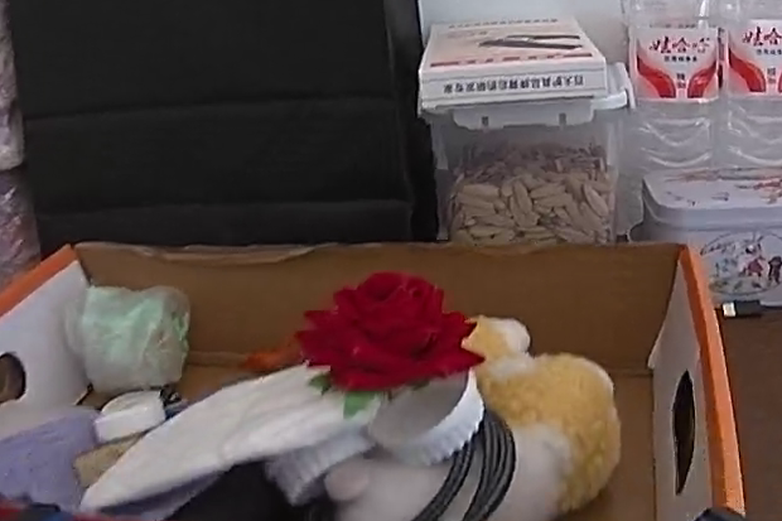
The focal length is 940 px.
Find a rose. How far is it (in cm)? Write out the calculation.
Location: (386, 336)
Endpoints: (300, 351), (460, 314)
Size in the image = sqrt((460 - 300)**2 + (351 - 314)**2) = 164 px
True size ~ 5.6 cm
Distance = focal length * true size / size in the image = 940 * 5.6 / 164 = 32.1 cm
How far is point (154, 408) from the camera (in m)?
0.376
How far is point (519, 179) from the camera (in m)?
0.535
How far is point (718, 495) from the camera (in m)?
0.252
